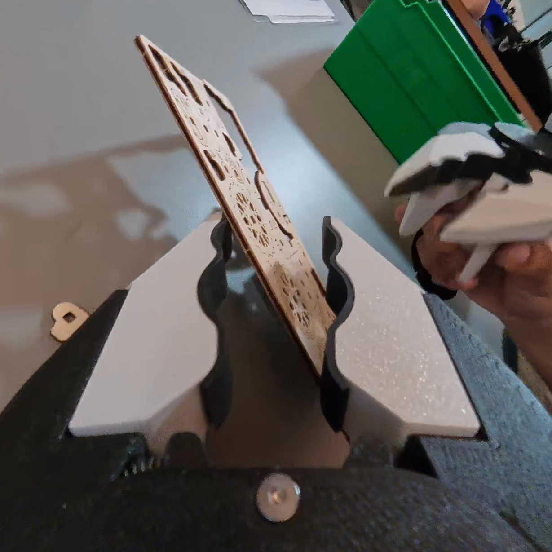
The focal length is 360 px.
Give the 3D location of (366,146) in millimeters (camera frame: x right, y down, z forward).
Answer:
(92, -134, 359)

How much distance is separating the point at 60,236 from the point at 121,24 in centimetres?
14.6

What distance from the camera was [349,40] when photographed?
0.343m

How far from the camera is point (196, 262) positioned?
0.104 meters

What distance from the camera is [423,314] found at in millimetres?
86

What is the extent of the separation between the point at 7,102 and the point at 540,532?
0.657 feet

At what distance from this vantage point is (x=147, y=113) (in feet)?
0.616

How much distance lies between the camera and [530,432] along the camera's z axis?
0.064m

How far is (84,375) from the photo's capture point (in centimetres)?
7.4

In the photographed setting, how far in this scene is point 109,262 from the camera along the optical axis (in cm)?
14.5

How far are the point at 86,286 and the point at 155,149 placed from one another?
8.3 centimetres

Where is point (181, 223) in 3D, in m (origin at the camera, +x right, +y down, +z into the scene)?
(-0.046, -0.026, 0.175)

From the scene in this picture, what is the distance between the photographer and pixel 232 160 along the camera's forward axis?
0.491 feet

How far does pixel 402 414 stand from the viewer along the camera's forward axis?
6.6 cm

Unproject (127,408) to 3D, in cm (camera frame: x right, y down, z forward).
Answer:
(-2.7, 2.4, 6.8)

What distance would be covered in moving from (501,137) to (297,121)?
148mm
